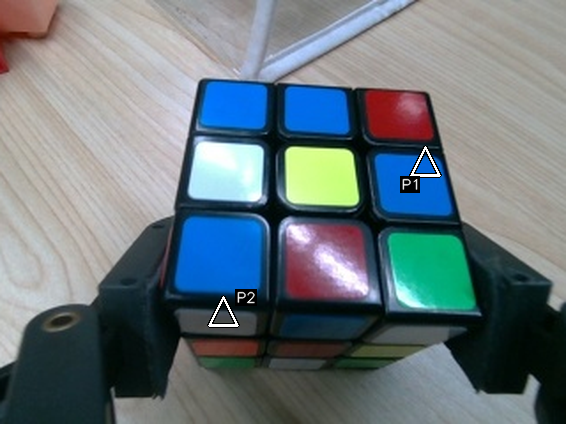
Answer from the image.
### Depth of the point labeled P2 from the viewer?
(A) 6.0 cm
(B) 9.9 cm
A

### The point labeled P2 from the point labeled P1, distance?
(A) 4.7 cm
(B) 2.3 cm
A

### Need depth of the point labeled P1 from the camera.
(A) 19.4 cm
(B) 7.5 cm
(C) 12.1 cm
B

